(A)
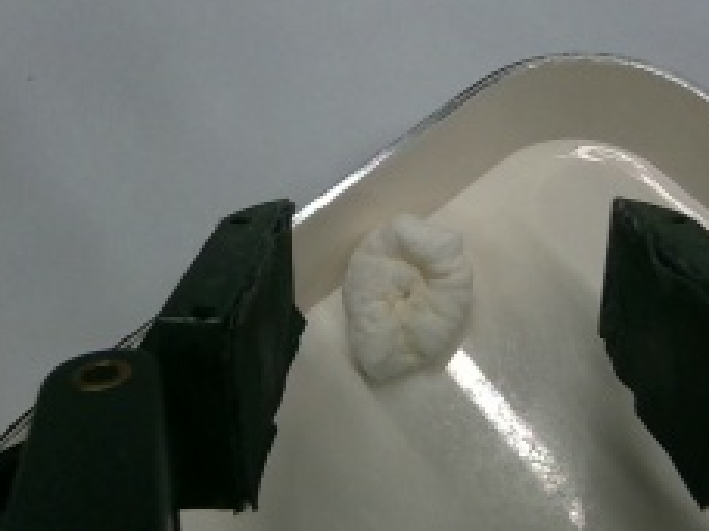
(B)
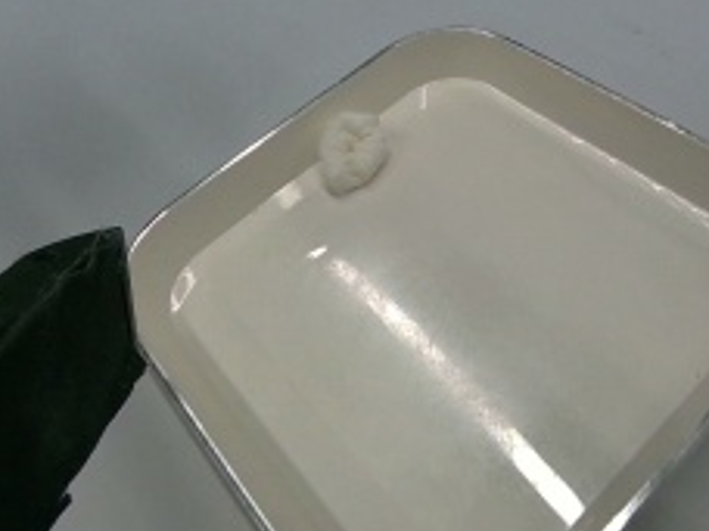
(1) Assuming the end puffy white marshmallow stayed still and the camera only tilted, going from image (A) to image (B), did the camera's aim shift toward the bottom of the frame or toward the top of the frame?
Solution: toward the bottom of the frame
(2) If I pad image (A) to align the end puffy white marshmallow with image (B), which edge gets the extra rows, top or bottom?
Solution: bottom
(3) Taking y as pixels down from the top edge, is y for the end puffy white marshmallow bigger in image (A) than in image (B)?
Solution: yes
